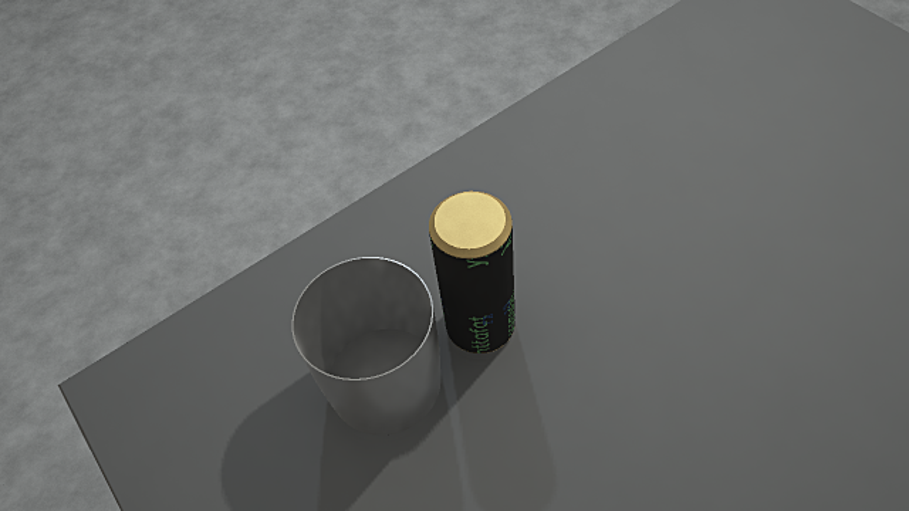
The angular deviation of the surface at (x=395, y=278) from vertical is 1 deg.
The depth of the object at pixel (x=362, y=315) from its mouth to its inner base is 9.0 cm.
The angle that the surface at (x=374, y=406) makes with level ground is 88 deg.
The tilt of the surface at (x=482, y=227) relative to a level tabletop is 0 deg.
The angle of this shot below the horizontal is 55 deg.
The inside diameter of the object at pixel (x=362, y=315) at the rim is 8.9 cm.
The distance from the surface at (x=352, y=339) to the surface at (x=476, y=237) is 16.2 cm.
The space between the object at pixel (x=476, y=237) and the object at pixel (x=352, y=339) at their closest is 1.2 cm.
